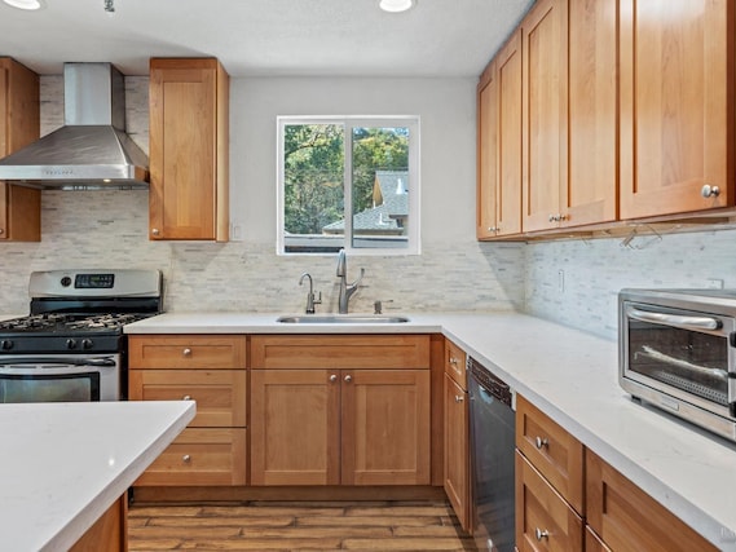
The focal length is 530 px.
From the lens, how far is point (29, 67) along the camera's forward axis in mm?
2993

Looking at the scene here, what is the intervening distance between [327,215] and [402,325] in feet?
3.30

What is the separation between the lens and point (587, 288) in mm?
2397

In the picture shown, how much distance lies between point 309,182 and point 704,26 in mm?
2421

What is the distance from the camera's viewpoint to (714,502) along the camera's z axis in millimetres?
750

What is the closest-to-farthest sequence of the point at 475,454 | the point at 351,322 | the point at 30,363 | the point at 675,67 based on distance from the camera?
the point at 675,67, the point at 475,454, the point at 30,363, the point at 351,322

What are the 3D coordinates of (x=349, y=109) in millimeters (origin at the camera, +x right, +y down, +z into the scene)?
(-112, -1015, 3195)

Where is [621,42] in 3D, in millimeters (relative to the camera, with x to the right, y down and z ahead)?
(707, -653, 1490)

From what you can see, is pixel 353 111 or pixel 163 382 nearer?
pixel 163 382

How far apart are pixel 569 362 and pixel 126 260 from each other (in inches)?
102

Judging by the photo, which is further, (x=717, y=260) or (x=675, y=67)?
(x=717, y=260)

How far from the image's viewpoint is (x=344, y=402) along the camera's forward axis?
8.67ft

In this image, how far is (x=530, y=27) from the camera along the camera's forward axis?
2218mm

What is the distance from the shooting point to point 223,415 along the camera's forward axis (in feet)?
8.57

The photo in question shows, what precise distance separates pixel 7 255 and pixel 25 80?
1031mm

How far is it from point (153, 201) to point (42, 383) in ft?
3.52

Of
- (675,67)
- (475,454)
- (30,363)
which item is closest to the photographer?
(675,67)

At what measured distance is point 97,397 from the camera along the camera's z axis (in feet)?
8.19

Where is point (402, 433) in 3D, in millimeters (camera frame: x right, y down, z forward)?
(175, 799, 2665)

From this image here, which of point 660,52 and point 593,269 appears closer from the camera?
point 660,52

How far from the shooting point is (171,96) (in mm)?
2856

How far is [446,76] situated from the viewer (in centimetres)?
318

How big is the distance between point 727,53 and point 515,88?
56.5 inches
